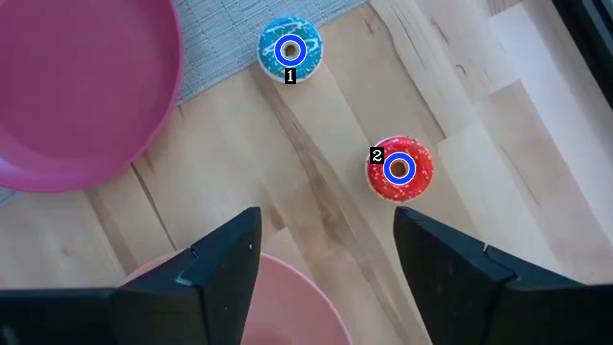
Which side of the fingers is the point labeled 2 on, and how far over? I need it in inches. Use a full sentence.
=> The side offset from the fingertips to the point labeled 2 works out to 2 in right.
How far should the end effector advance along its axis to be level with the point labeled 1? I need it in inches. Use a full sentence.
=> Along the gripper's pointing direction, the point labeled 1 lies ahead of the fingertips by 6 in.
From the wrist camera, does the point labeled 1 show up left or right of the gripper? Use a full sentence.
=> To reach the point labeled 1, the hand has to go left.
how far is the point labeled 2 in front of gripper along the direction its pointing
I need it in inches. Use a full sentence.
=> In the pointing direction, the distance still to close between the jaws and the point labeled 2 is 5 in.
